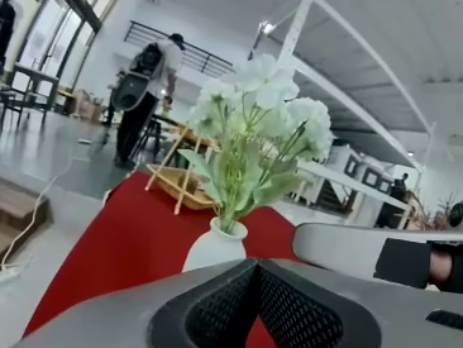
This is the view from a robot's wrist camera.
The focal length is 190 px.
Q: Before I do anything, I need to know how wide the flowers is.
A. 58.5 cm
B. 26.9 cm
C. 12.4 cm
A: C.
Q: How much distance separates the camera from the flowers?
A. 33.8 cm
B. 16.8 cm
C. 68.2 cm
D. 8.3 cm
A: B.
